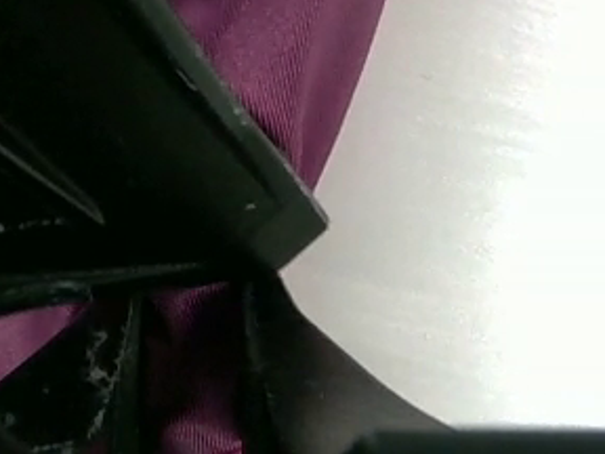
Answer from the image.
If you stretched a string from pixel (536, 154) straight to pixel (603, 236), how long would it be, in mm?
Around 18 millimetres, point to point.
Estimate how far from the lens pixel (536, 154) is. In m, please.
The camera is 0.147 metres from pixel (536, 154).
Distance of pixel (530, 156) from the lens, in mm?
Roughly 147 millimetres from the viewpoint.
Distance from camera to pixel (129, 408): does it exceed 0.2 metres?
no
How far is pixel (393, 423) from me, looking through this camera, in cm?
It's 7.9 centimetres away.
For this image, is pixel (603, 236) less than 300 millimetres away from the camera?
yes
